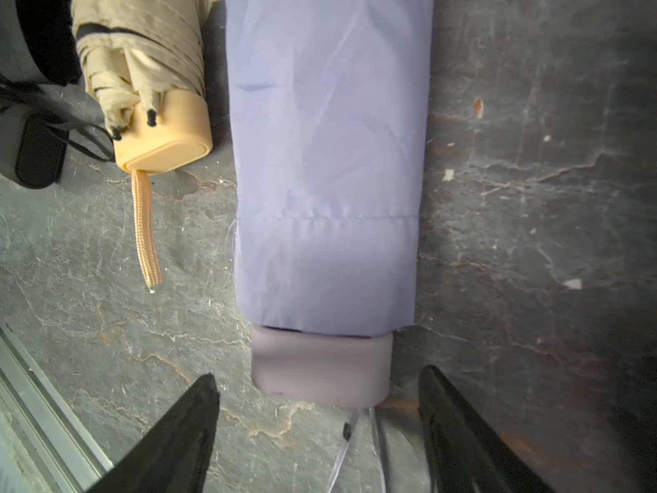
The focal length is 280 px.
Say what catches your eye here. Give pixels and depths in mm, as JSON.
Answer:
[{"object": "lilac umbrella", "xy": [320, 362], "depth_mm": 101}]

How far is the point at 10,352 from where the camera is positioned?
0.753 feet

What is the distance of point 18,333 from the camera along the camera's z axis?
22.4cm

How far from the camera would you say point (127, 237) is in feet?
0.57

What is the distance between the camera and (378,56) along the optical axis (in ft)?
0.30

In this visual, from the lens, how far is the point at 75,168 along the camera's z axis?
7.67 inches

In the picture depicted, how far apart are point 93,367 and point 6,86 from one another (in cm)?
24.9

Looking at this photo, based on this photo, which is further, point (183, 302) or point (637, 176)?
point (183, 302)

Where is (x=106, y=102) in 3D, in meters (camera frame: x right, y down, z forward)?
(-0.102, -0.061, 0.119)

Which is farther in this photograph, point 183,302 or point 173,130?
point 183,302

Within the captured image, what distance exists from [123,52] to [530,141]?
17.1cm

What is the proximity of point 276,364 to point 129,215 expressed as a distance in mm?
146

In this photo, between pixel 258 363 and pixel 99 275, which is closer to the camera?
pixel 258 363

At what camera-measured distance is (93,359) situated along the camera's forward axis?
0.19m

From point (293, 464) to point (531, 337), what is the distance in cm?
11.6

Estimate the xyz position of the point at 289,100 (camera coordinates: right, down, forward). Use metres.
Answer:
(-0.014, -0.048, 0.095)

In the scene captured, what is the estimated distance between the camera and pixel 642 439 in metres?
0.09

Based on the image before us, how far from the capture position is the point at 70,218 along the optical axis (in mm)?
198
